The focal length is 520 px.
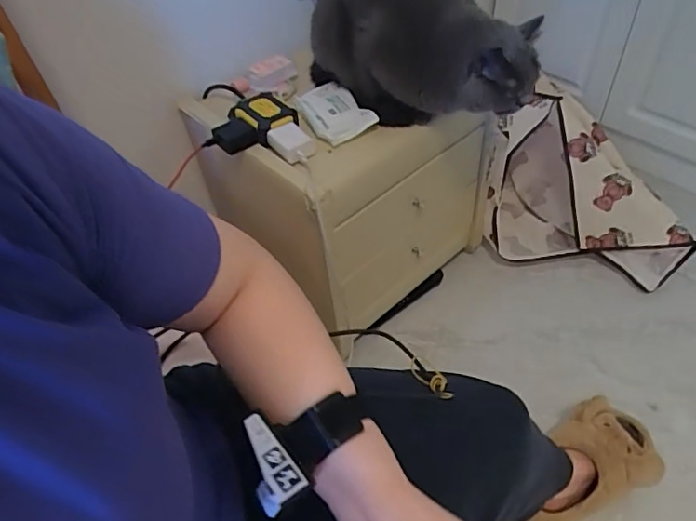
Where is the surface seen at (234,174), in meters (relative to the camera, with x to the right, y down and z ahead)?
(-0.195, -0.148, 0.900)

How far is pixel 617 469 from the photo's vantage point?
33.83 inches

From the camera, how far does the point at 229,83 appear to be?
0.986 m

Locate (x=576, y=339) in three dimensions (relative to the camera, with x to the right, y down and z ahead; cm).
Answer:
(51.0, 17.6, 116.9)

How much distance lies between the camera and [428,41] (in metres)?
0.773

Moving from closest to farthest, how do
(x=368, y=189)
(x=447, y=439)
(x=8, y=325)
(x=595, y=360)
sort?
(x=8, y=325) < (x=447, y=439) < (x=368, y=189) < (x=595, y=360)

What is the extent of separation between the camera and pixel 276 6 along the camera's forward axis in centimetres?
107.5

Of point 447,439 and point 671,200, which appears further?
point 671,200

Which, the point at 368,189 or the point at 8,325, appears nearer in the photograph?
the point at 8,325

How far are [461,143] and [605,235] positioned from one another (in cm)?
45.7

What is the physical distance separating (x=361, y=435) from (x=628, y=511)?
80.1cm

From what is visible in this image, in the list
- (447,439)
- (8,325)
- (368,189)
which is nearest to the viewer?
(8,325)

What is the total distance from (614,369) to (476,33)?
75.3 cm

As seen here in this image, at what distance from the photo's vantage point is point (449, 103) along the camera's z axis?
814 millimetres

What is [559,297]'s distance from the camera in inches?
49.71

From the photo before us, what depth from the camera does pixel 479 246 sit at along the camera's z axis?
133.1cm

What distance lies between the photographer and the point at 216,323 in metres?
0.410

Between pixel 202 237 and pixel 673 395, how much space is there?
3.473 ft

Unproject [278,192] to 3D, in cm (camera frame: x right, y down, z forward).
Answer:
(-11.0, -10.9, 83.4)

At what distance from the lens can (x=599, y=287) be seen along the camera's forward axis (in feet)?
4.102

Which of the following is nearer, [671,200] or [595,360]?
[595,360]

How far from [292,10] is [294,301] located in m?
0.860

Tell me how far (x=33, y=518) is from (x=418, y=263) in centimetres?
98.3
